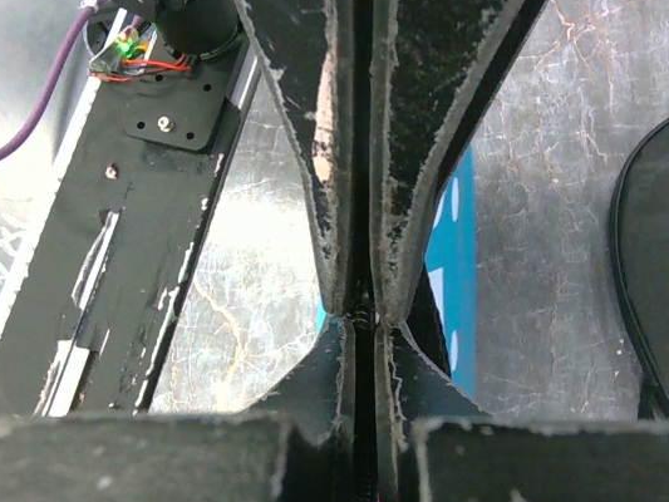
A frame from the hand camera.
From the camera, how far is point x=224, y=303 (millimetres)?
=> ~381 mm.
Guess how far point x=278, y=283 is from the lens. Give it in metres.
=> ~0.379 m.
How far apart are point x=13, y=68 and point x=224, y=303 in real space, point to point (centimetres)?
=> ~26.6 cm.
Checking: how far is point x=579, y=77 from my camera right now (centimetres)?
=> ~37.9 cm.
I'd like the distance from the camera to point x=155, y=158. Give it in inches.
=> ~16.2 in.
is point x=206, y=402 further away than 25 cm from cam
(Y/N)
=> Y.
